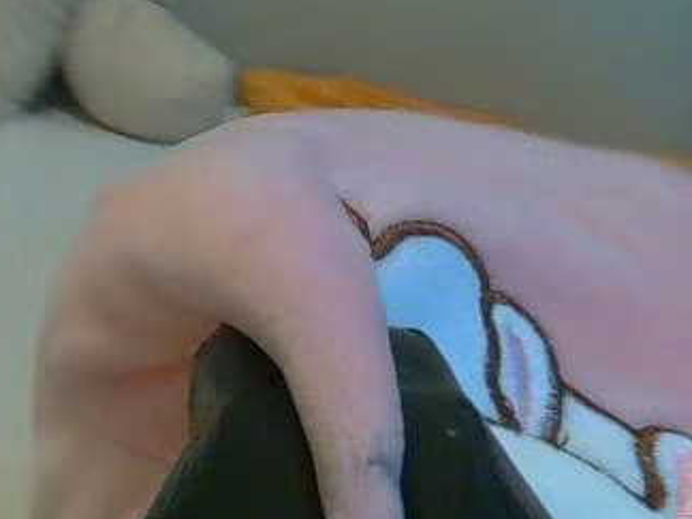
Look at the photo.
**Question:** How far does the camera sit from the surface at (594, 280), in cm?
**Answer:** It's about 13.6 centimeters away.

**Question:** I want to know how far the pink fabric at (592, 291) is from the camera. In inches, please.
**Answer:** Roughly 5.3 inches from the viewpoint.

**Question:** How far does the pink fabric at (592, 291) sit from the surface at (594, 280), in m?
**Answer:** Roughly 0.002 meters in a straight line.

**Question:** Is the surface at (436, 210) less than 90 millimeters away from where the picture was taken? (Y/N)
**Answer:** N

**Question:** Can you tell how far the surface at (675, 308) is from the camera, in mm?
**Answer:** Somewhere near 142 millimeters.

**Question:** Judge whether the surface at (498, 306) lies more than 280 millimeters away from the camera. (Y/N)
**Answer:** N

